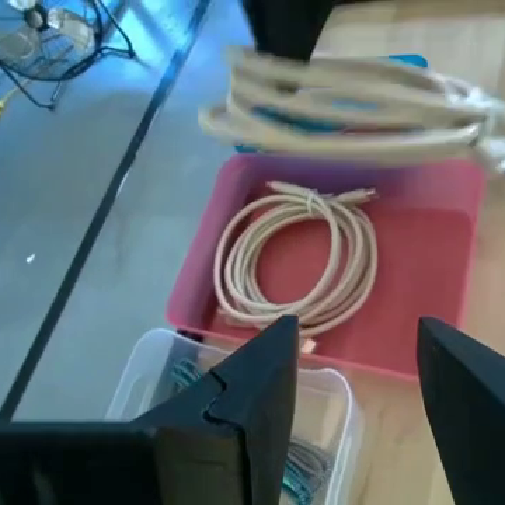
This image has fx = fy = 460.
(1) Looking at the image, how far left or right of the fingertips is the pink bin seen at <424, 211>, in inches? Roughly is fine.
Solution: 4 inches right
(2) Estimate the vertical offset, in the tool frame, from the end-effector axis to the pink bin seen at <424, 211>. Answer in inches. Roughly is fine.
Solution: 2 inches down
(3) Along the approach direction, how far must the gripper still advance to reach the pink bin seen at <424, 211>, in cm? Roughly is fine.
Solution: around 34 centimeters
